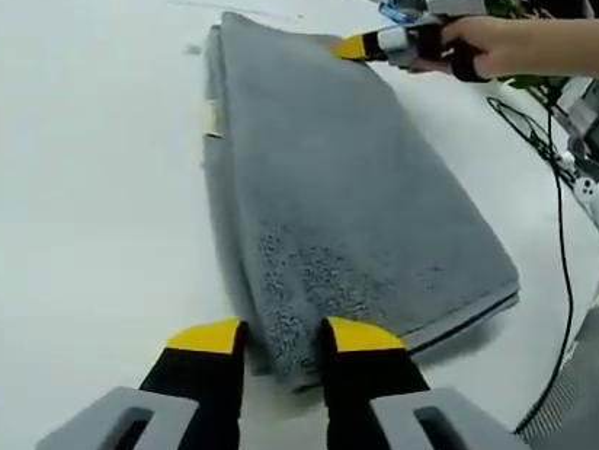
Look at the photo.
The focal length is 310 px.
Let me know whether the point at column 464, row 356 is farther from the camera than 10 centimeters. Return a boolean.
true
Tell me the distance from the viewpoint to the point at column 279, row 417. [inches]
4 inches
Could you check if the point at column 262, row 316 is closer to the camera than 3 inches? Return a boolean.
false
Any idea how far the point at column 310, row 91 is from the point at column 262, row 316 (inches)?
8 inches
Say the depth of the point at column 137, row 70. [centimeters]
21 centimeters
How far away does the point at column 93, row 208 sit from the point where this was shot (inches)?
5 inches
